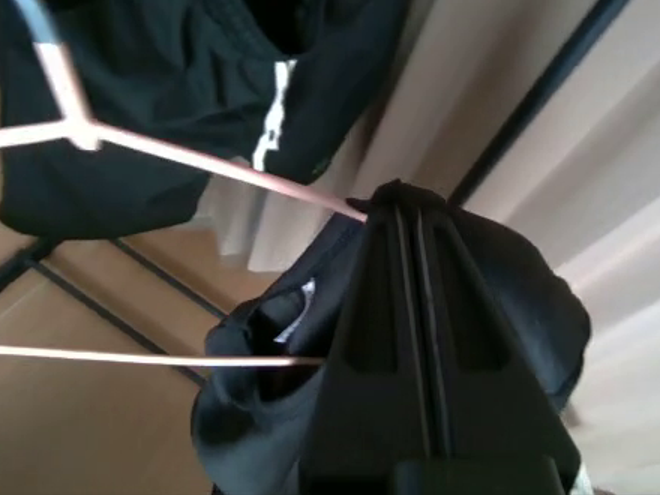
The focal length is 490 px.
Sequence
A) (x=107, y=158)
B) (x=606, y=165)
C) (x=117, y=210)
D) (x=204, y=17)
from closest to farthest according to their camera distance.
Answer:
(x=204, y=17) < (x=107, y=158) < (x=117, y=210) < (x=606, y=165)

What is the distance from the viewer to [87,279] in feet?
4.009

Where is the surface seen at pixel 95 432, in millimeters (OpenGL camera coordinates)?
(-495, -393, -1076)

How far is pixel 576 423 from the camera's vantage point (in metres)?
1.158

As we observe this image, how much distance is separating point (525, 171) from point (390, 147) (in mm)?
227

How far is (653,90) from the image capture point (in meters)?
0.601

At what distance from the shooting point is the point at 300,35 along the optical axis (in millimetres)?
464

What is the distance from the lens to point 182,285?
1264mm

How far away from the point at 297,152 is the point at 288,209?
0.419 meters

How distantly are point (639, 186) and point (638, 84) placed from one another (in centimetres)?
13.7

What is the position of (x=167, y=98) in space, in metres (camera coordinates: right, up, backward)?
(-0.143, 0.132, -0.440)

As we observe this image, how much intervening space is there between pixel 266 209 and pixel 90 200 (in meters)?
0.565

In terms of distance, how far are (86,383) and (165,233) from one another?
41.3 centimetres

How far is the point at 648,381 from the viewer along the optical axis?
0.921 m

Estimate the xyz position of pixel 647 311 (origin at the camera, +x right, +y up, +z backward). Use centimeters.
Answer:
(52.5, -10.6, -76.6)

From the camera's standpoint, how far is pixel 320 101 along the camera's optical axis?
0.623 metres

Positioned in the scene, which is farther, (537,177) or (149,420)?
(149,420)

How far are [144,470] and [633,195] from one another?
1.064 m

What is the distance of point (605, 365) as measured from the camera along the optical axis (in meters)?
0.963

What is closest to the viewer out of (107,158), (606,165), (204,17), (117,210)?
(204,17)

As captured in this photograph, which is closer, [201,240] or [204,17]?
[204,17]

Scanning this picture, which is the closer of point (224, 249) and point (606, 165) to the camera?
point (606, 165)

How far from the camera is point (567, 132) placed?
2.319ft
